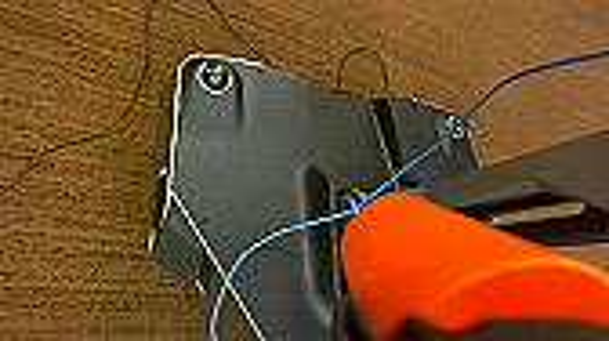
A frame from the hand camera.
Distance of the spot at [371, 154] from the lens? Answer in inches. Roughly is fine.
approximately 26 in

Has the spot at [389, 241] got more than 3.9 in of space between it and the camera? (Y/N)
Y

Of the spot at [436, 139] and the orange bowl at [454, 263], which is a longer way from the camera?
the spot at [436, 139]

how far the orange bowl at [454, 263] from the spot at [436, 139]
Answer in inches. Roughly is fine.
approximately 25 in

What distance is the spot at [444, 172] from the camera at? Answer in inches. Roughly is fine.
approximately 27 in

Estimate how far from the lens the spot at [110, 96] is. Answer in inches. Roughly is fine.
approximately 26 in

